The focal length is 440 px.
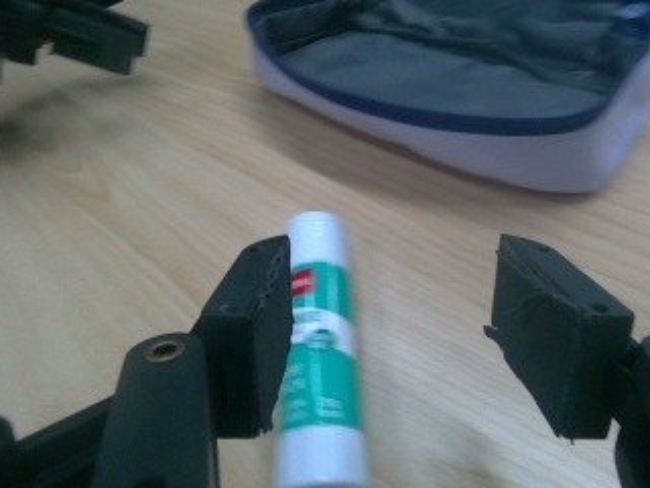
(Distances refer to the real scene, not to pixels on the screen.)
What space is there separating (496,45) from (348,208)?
14.9 centimetres

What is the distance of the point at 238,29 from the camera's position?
0.376 meters

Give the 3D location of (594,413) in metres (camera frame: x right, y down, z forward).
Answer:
(0.045, 0.028, 0.070)

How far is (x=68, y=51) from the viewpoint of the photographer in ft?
0.828

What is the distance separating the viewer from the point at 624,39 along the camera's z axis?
0.681 ft

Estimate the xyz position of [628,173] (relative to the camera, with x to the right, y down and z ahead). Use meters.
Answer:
(0.136, -0.031, 0.187)

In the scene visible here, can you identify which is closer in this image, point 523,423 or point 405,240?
point 523,423

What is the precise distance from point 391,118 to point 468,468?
0.442 feet

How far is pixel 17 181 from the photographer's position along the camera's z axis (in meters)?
0.278

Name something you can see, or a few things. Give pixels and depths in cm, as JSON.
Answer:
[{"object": "white-and-green glue stick", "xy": [319, 346], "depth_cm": 13.4}]

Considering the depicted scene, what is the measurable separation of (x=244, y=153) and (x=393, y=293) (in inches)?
5.08

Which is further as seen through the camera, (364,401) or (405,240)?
(405,240)

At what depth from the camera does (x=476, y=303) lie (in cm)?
15.9

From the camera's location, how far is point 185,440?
5.2 centimetres

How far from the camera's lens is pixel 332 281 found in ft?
0.499

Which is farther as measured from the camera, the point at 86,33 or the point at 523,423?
the point at 86,33

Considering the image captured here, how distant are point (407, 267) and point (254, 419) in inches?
4.46

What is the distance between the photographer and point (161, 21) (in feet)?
1.388
